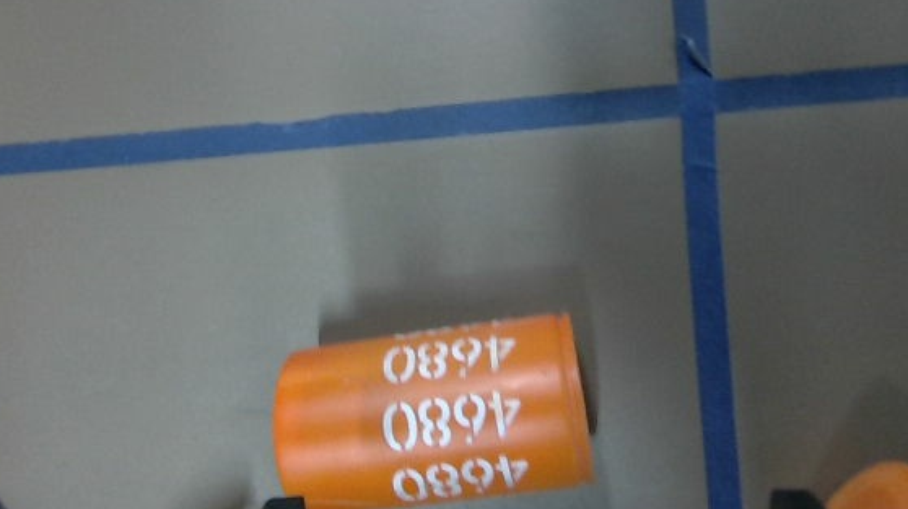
The real width of the orange plastic cylinder at column 466, row 412 is roughly 4.3 cm.
The span of the orange plastic cylinder at column 466, row 412 along its longest direction is 8.0 cm.
From where the picture was taken, the orange plastic cylinder at column 466, row 412 is about 18.8 cm away.
